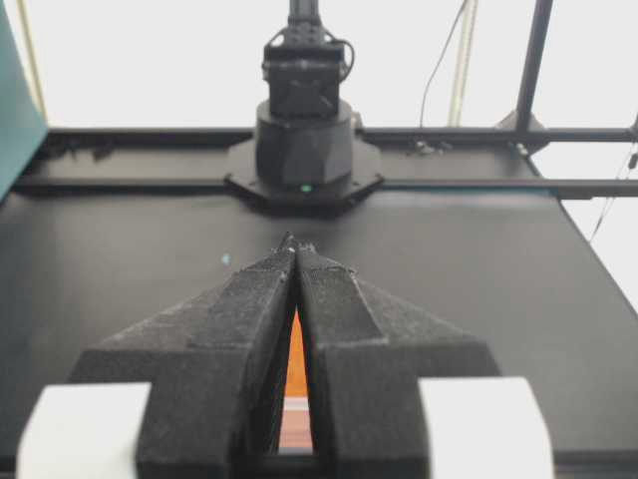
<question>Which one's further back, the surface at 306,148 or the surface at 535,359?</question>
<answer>The surface at 306,148.</answer>
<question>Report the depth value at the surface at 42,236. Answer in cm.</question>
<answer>Somewhere near 70.8 centimeters.</answer>
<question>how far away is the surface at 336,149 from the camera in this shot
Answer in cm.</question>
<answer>Its depth is about 74.6 centimeters.</answer>
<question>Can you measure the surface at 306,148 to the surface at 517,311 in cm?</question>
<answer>They're about 29.4 centimeters apart.</answer>
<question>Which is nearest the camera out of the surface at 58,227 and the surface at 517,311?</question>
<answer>I'd say the surface at 517,311.</answer>
